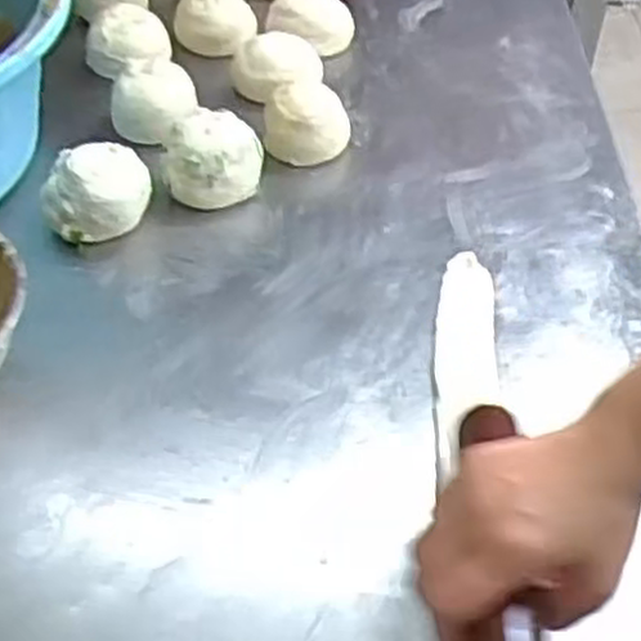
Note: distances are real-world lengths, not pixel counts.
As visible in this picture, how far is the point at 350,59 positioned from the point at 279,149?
7.38 inches

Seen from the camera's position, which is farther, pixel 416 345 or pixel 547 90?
pixel 547 90

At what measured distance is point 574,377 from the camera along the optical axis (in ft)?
2.185

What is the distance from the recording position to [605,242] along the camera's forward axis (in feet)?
2.438

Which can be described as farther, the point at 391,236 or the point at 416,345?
the point at 391,236

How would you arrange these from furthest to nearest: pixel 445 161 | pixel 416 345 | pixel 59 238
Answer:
pixel 445 161
pixel 59 238
pixel 416 345

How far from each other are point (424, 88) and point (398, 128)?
0.271 feet

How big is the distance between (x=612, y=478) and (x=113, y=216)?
438mm

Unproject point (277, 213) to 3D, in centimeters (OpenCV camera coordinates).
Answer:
(-3.4, -8.6, 77.1)

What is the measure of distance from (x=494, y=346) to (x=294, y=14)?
44.7 centimetres

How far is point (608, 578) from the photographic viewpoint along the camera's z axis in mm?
410

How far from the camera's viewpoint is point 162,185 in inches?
30.43

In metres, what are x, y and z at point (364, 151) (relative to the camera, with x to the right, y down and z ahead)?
(0.039, -0.147, 0.832)

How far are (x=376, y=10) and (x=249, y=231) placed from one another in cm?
38.3

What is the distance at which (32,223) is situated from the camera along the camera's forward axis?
29.29 inches

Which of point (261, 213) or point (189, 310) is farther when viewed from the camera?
point (261, 213)

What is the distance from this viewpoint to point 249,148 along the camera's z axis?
76.1 centimetres

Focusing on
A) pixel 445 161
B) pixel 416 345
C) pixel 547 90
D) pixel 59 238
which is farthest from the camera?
pixel 547 90

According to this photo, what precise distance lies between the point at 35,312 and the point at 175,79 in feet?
0.920

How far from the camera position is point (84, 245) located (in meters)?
0.735

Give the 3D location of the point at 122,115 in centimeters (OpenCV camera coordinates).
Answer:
(-16.8, -17.4, 82.9)

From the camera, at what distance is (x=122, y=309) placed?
684mm

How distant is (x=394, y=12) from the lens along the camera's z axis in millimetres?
1026
